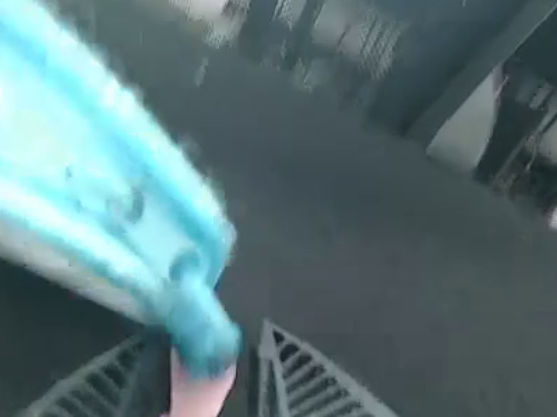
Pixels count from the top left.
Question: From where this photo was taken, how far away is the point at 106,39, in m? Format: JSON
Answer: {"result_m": 0.441}

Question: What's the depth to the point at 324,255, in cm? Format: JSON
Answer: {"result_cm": 33.9}

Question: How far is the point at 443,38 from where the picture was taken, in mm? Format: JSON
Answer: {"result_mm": 457}

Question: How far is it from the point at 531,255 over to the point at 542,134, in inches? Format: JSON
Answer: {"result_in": 47.2}

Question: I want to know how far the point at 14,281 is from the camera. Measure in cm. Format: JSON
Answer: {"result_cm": 27.2}

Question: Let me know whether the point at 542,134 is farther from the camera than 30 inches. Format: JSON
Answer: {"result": true}

